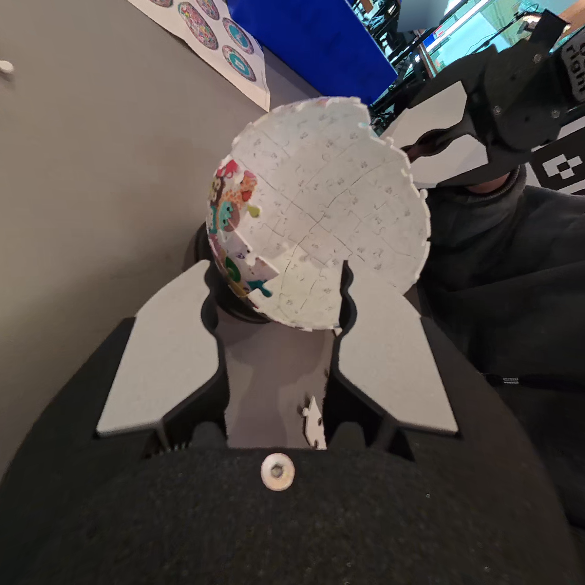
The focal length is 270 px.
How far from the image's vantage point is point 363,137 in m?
0.156

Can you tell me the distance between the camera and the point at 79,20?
0.170m

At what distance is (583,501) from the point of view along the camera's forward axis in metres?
0.321

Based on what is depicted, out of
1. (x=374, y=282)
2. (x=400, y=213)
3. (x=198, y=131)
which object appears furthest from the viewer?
(x=198, y=131)

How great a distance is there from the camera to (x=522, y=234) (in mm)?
409

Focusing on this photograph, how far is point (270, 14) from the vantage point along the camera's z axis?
32.2 centimetres

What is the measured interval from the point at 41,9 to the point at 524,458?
302 mm

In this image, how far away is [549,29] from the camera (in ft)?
5.467

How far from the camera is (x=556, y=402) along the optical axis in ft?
1.225

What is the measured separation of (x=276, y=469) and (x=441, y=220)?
1.377 ft

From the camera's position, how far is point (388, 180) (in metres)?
0.170

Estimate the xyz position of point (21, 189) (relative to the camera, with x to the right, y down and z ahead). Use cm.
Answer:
(-12.7, -4.9, 12.1)

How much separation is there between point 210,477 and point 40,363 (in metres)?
0.108

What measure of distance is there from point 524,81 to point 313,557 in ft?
0.966

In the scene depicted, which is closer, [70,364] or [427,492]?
[427,492]

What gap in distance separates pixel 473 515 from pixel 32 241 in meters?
0.175

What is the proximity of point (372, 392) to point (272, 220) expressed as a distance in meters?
0.119

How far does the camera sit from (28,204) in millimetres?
121

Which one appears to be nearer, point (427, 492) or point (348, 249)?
point (427, 492)

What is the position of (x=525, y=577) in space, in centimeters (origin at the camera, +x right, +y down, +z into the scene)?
(3.3, 4.0, 4.1)

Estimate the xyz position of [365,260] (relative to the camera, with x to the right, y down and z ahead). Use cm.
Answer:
(4.8, -2.2, 18.3)

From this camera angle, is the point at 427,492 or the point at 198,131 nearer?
the point at 427,492

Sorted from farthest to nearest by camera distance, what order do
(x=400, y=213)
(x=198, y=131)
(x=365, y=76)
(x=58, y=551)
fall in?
(x=365, y=76)
(x=198, y=131)
(x=400, y=213)
(x=58, y=551)
